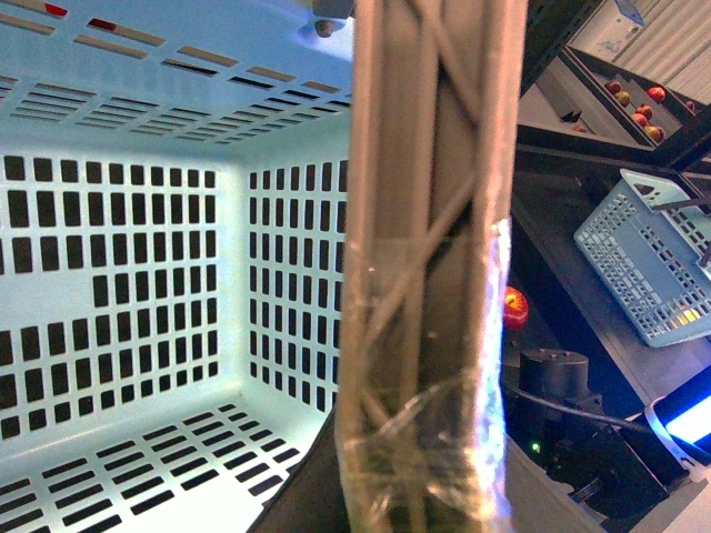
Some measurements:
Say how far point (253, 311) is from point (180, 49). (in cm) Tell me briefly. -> The 3D distance between point (253, 311) and point (180, 49) comes to 23.1 centimetres.
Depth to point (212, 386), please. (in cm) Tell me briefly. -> The range from the camera to point (212, 386) is 36.5 centimetres.
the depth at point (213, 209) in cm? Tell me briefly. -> Point (213, 209) is at a depth of 34.2 centimetres.
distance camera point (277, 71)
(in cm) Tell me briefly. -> Relative to the camera, point (277, 71) sits at a depth of 18.8 centimetres.
